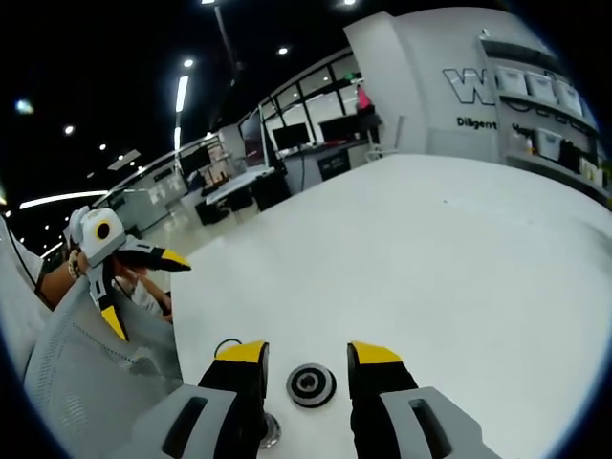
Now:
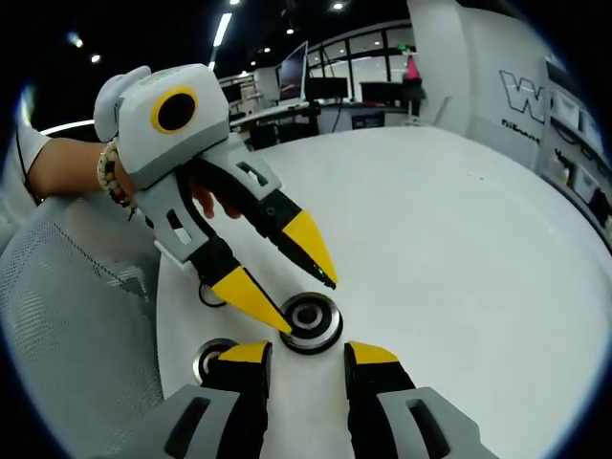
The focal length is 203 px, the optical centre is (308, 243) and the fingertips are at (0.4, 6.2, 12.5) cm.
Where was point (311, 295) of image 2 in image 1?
[308, 367]
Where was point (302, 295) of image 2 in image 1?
[301, 368]
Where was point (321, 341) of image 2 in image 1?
[321, 398]
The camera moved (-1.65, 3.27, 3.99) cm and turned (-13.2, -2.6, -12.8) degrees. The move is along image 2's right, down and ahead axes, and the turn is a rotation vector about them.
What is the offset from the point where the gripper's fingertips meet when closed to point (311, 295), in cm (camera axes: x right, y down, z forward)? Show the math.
Match in image 1: (308, 367)
Lens distortion: too large to triangulate
Depth ≈ 13.5 cm
Right of the camera = (x - centre x) * depth / focal length = (311 - 308) * 13.5 / 203 = 0.2 cm
Down from the camera = (y - centre y) * depth / focal length = (295 - 243) * 13.5 / 203 = 3.5 cm
From the fingertips = (right, down, depth) - fingertips = (0.2, 3.5, 13.5) - (0.4, 6.2, 12.5) = (-0.2, -2.7, 1.0) cm
Between the fingers? no
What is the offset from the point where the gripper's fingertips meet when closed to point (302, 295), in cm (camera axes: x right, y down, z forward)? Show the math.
Match in image 1: (301, 368)
Lens distortion: too large to triangulate
Depth ≈ 13.6 cm
Right of the camera = (x - centre x) * depth / focal length = (302 - 308) * 13.6 / 203 = -0.4 cm
Down from the camera = (y - centre y) * depth / focal length = (295 - 243) * 13.6 / 203 = 3.5 cm
From the fingertips = (right, down, depth) - fingertips = (-0.4, 3.5, 13.6) - (0.4, 6.2, 12.5) = (-0.8, -2.7, 1.1) cm
Between the fingers? no
